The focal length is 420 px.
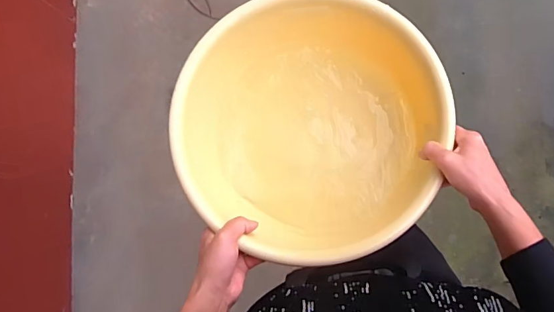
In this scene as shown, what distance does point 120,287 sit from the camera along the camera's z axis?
4.715 ft

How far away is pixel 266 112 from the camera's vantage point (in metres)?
0.66

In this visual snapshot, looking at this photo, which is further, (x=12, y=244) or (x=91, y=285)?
(x=91, y=285)

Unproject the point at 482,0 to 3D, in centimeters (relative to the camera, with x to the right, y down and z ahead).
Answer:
(72.1, -54.5, 139.2)

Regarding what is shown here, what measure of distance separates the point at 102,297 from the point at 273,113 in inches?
42.08

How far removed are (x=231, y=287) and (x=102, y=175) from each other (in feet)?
3.49

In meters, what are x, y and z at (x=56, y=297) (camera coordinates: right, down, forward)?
(-0.650, 0.419, 1.346)

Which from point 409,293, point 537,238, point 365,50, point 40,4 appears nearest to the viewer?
point 409,293

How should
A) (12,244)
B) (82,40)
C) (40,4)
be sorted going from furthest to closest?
(82,40), (40,4), (12,244)

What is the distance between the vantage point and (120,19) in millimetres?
1510

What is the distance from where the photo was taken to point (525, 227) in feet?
1.47

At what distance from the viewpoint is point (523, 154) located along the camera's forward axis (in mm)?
1417

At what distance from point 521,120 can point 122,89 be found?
4.479 feet

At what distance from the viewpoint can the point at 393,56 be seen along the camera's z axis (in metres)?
0.58

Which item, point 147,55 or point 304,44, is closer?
point 304,44

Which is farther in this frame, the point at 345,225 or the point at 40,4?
the point at 40,4

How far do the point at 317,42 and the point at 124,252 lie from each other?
1116 millimetres

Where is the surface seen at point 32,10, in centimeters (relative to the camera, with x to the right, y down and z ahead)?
(-72.4, -43.7, 130.8)

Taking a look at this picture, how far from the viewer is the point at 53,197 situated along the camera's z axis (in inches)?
54.02

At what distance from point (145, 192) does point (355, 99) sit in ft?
3.34

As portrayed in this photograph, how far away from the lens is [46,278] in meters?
1.31

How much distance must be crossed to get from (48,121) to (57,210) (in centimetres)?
27.8

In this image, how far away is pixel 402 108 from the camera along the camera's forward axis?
1.998ft
